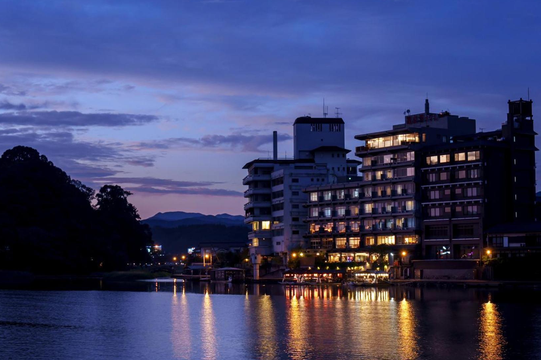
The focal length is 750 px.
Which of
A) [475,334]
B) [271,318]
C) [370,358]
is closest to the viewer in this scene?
[370,358]

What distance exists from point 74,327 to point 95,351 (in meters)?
14.5

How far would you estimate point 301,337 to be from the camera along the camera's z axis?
54.7 m

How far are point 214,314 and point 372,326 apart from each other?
19.7 m

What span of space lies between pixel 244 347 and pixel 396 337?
11.7 m

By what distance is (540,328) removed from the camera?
6046 cm

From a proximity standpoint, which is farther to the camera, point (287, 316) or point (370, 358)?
point (287, 316)

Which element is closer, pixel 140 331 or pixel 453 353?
pixel 453 353

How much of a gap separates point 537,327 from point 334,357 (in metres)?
24.4

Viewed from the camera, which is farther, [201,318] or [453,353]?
[201,318]

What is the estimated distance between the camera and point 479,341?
173ft

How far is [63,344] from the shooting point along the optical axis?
52083 mm

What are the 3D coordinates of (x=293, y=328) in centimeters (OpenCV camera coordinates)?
(182, 1193, 6000)

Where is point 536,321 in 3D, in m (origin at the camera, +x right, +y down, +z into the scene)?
(23.57, 12.54, 66.21)

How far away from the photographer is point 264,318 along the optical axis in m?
69.3

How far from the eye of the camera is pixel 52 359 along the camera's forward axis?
1786 inches

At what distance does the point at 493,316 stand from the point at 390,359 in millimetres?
29620

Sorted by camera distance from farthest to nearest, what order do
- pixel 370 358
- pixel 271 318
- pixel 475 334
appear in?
pixel 271 318 → pixel 475 334 → pixel 370 358

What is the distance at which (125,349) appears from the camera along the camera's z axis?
49902mm

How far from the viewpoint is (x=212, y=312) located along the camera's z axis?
77.5m

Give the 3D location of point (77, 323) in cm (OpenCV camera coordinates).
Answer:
(-1690, 1261, 6584)

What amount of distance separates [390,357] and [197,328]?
21.4 m

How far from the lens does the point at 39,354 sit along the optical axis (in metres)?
47.5
